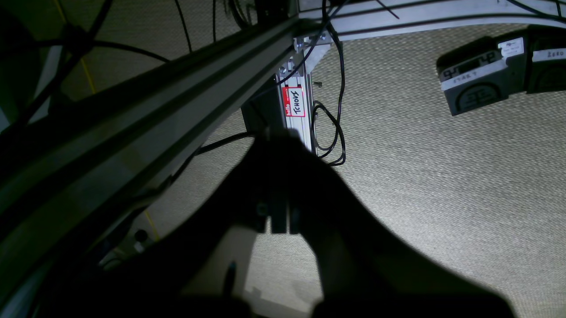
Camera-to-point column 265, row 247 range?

Its depth is about 1121 millimeters.

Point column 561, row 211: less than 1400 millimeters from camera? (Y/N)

Y

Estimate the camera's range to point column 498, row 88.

Its depth is about 453 millimeters.

